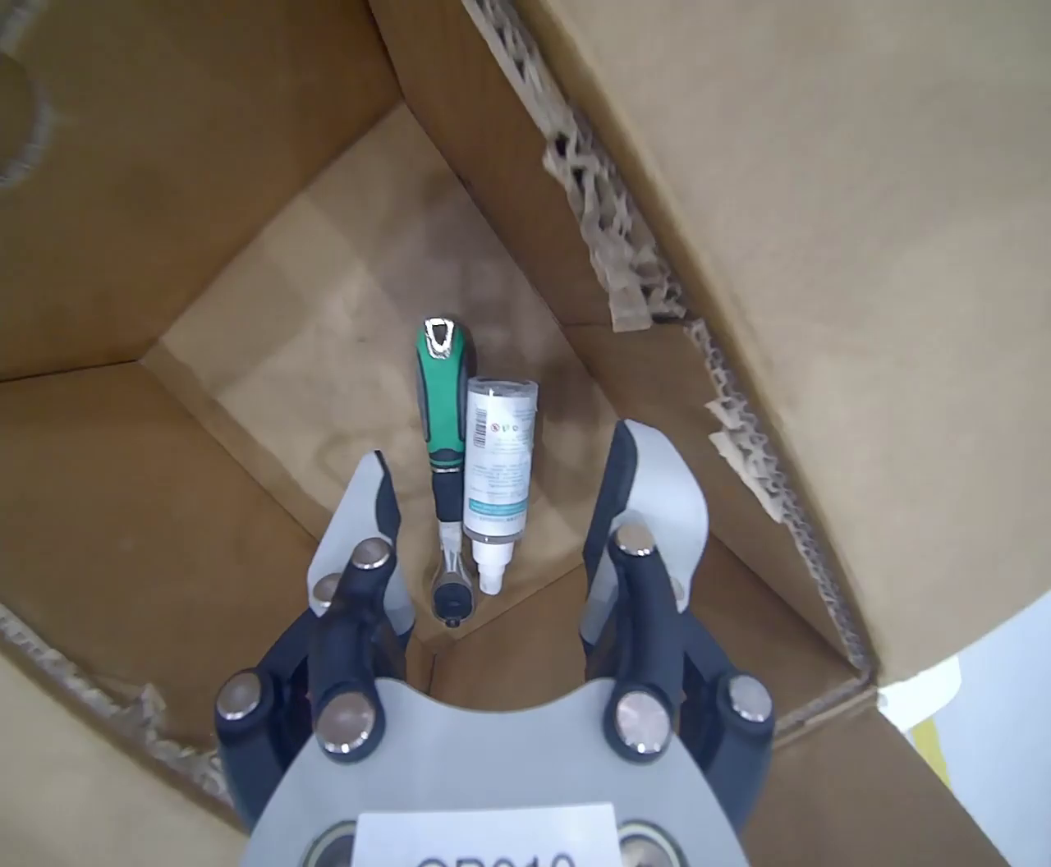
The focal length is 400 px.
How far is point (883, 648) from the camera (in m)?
0.121
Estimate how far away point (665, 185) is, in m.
0.079
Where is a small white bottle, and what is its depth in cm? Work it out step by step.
Location: (502, 407)
Opposite edges: (464, 484), (528, 488)
Size in the image = √((528 − 464)² + (488 − 484)²) = 64 px
Real size ≈ 3.5 cm
Depth = focal length × real size / size in the image = 400 × 3.5 / 64 = 21.9 cm
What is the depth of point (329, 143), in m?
0.185
